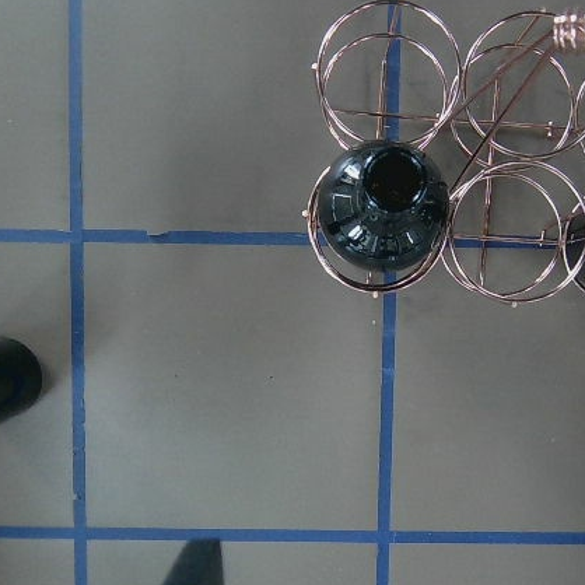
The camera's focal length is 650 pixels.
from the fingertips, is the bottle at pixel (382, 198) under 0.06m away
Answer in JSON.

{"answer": false}

